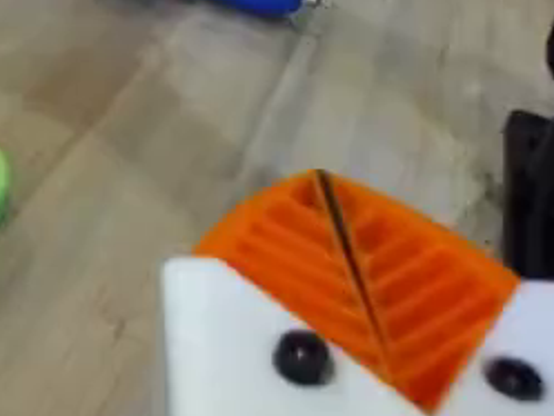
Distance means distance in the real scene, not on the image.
(1) how far is it the point at <208, 92> to the point at <454, 107>
Reply in plain English.
Solution: The vector from the point at <208, 92> to the point at <454, 107> has a length of 183 mm.
(2) If you measured from the camera, how much farther would the point at <101, 172> be than the point at <225, 332>? Reply in plain English.
Solution: Depth-wise, the point at <101, 172> exceeds the point at <225, 332> by 324 mm.
(3) Along the camera's depth axis, how much farther is the point at <208, 92> than the point at <459, 410>? Reply in plain English.
Solution: Along the optical axis, the point at <208, 92> is offset behind the point at <459, 410> by 420 mm.
(4) How far away does the point at <437, 214> sit from the point where this was shot? Reply in plain English.
Solution: The distance from the camera to the point at <437, 214> comes out to 497 mm.
(5) How far into the scene is the point at <454, 107>, counting from the camera? Reply in plain English.
Solution: The distance from the camera to the point at <454, 107> comes out to 607 mm.
(6) Along the viewing direction, how far away is the point at <1, 228>? Reply in plain English.
Solution: From the look of it, the point at <1, 228> is 385 mm from the camera.
